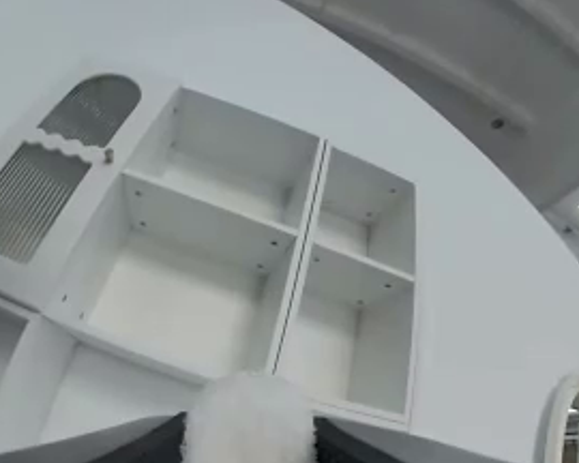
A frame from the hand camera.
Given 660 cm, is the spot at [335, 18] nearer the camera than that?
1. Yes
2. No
1.
